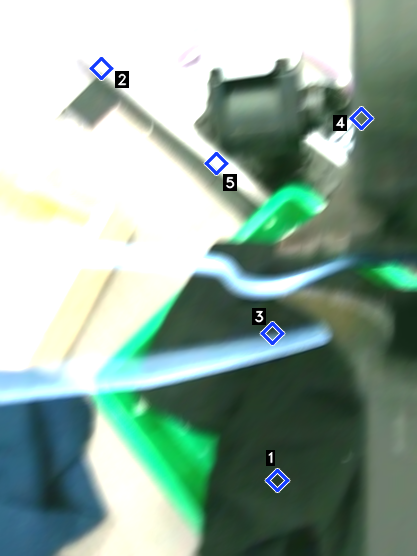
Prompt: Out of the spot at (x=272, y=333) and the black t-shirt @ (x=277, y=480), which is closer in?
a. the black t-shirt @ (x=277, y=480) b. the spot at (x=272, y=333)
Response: a

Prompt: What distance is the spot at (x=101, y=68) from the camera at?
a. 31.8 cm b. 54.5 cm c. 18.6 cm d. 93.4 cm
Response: b

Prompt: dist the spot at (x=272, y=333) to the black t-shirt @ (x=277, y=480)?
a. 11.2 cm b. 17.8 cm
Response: a

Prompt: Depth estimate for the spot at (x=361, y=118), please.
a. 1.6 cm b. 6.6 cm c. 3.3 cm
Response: c

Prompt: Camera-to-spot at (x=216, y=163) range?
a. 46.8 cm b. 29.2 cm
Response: a

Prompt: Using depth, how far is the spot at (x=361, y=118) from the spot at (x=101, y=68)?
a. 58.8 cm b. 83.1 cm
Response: a

